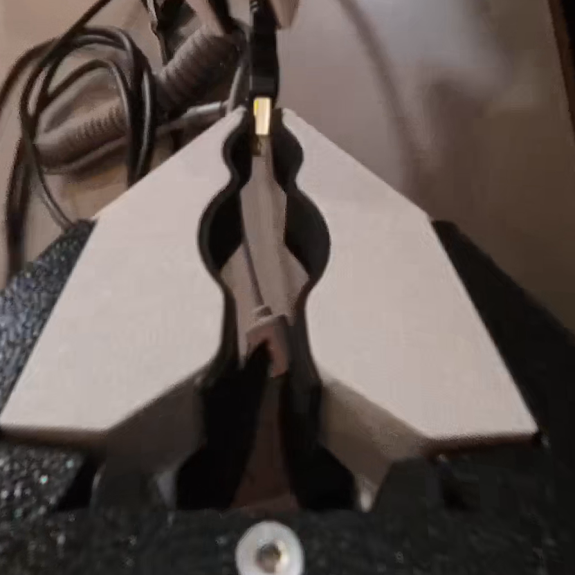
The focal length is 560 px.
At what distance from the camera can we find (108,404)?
70 mm

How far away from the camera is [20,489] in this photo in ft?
0.206

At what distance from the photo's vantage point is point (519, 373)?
0.076 metres

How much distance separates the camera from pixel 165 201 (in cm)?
9.8

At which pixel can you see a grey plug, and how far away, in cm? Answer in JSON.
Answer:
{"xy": [263, 326], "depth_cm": 20.4}

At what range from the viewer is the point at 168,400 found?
71mm

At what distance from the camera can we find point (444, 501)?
0.067 metres
